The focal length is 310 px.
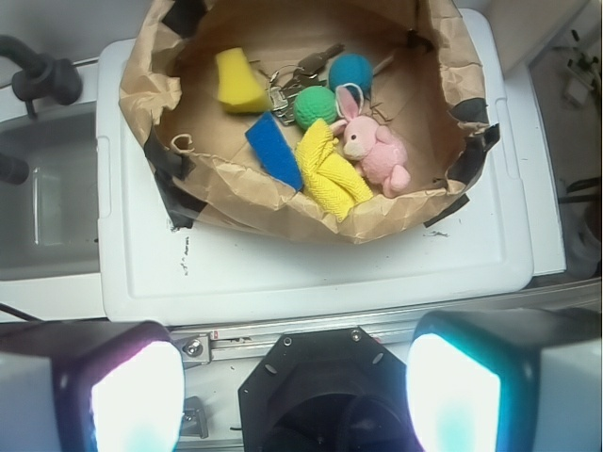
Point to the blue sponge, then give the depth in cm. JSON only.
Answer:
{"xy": [273, 149], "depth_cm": 26.9}

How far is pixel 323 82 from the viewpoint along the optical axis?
0.306 metres

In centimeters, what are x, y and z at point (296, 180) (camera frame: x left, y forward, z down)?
(-0.8, 26.3, -4.2)

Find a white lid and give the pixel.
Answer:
(311, 267)

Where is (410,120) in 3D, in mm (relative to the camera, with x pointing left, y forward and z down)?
(-117, 289, -104)

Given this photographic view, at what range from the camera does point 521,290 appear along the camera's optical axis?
30.6 centimetres

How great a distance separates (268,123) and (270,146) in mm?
21

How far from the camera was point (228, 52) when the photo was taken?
0.965 feet

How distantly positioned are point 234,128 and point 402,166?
6.49 inches

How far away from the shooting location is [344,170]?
255 millimetres

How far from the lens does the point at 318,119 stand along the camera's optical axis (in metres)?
0.274

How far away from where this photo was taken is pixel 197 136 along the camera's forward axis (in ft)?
1.002

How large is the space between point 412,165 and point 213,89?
0.690 feet

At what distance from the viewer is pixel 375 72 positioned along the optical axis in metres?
0.297

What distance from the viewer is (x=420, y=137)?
11.22 inches

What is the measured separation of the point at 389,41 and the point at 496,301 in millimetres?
283
